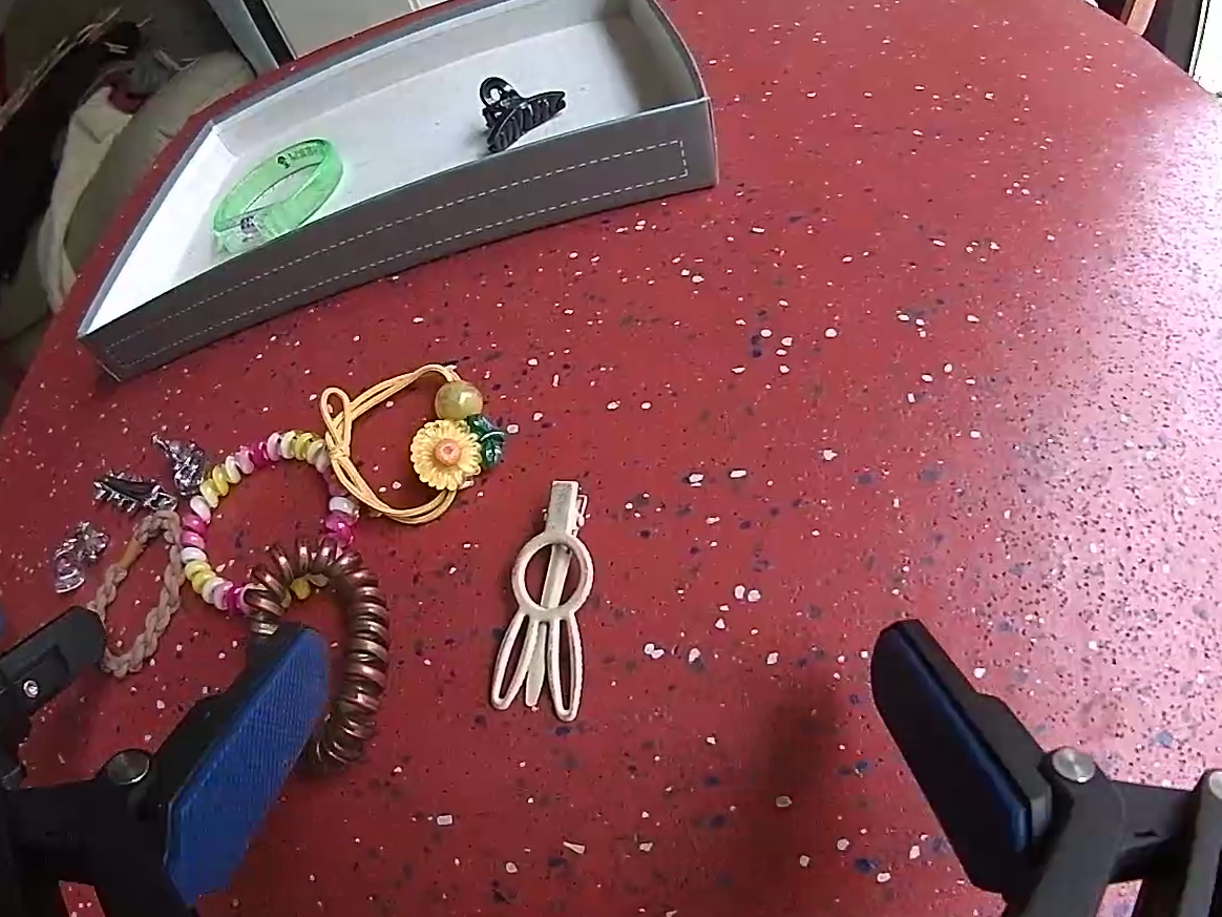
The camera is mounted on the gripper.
Question: Flicking between left and right images of a stereo camera here, which would appear to jump less: the black clip at (507, 112) or the flower at (443, 450)?
Answer: The black clip

Question: Is it false that the flower at (443, 450) is closer to the camera than the black clip at (507, 112)?
Answer: No

Question: If pixels are streamed from the bottom row upward, does the black clip at (507, 112) arrive after the flower at (443, 450)?
Answer: Yes

